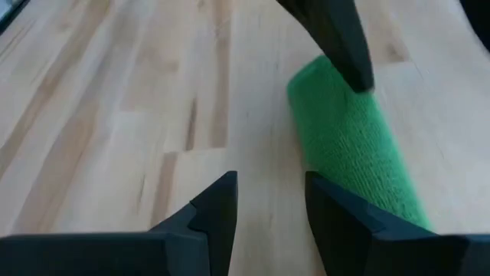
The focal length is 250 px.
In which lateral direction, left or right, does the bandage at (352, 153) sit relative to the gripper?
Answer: Right.
